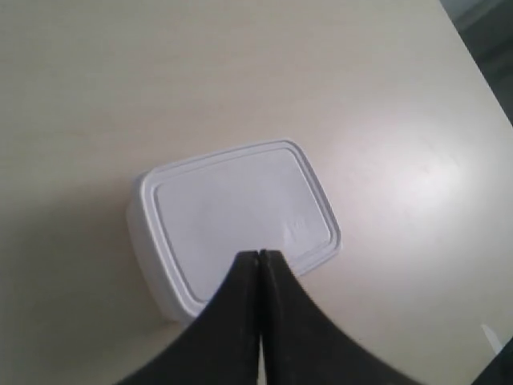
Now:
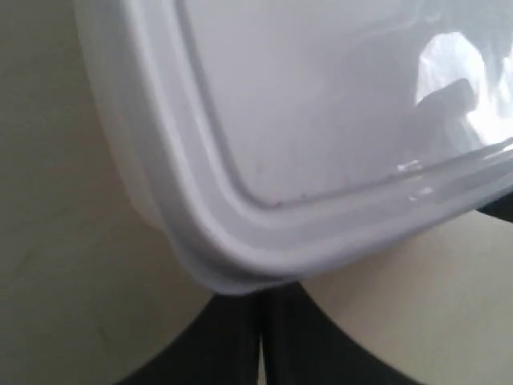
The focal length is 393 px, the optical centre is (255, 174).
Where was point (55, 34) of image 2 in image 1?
[117, 232]
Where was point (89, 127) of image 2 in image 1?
[132, 262]
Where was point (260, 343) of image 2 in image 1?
on the gripper
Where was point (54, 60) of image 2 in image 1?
[118, 241]
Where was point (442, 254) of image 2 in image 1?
hidden
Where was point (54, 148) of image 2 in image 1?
[121, 272]
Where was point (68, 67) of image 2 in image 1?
[123, 242]
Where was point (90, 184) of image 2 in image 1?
[134, 283]
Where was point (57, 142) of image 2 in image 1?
[122, 270]
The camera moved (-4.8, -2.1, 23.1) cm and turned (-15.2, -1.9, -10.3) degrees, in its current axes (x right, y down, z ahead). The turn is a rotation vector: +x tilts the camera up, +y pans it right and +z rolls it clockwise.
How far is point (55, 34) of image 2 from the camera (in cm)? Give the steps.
In image 1: (117, 232)
Lens distortion: small
With the camera's turn undone = (117, 232) rotated by (15.2, 1.9, 10.3) degrees = (132, 103)
Shift in x = 132 − 55 = 77 px
Pixels from centre = 132 − 255 = -123 px
Depth = (focal length × move right − pixels from centre × move ahead) / shift = (393 × (-4.8) − (-123) × 23.1) / 77 = (-1886.4 − (-2841.3)) / 77 = 954.9 / 77 = 12.4 cm
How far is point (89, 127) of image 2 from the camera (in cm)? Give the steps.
In image 1: (132, 262)
Lens distortion: small
With the camera's turn undone = (132, 262) rotated by (15.2, 1.9, 10.3) degrees = (144, 135)
Shift in x = 144 − 89 = 55 px
Pixels from centre = 144 − 255 = -111 px
Depth = (focal length × move right − pixels from centre × move ahead) / shift = (393 × (-4.8) − (-111) × 23.1) / 55 = (-1886.4 − (-2564.1)) / 55 = 677.7 / 55 = 12.3 cm
